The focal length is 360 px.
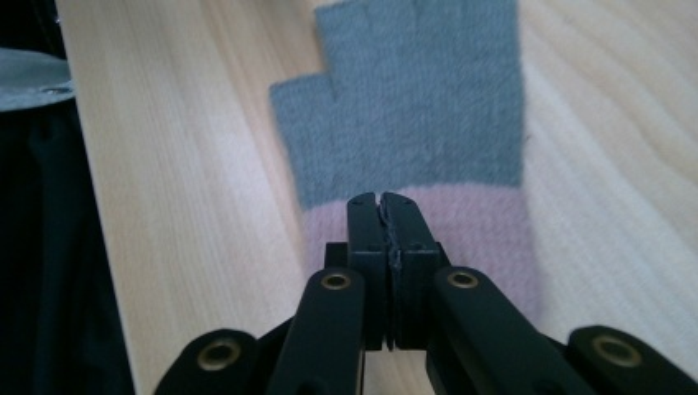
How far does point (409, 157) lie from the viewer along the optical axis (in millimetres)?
148

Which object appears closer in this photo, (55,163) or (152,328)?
(152,328)

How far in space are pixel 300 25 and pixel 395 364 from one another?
162 millimetres

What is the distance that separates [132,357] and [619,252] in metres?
0.194

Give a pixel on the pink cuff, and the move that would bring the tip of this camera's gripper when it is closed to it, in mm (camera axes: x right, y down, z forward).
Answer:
(486, 229), offset (44, 6, 26)

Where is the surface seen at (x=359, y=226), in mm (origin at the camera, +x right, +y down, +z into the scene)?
(3, 7, 87)

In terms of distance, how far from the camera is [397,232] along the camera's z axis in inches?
3.23

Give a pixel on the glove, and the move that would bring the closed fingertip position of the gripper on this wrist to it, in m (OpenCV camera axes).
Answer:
(420, 106), offset (0.022, -0.046, 0.041)

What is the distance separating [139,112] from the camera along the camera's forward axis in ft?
0.599

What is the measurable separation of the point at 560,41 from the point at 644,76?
35mm

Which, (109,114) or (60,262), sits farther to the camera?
(109,114)

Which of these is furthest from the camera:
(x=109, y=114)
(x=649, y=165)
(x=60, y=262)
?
(x=109, y=114)

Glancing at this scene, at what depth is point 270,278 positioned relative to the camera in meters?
0.147

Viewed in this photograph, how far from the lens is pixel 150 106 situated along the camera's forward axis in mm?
183

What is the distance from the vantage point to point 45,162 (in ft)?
0.661

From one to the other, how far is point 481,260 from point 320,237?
0.063 m

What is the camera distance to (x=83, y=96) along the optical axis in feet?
0.632

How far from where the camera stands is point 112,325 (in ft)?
0.522

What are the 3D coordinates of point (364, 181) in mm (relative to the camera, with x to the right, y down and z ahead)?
(7, -6, 149)
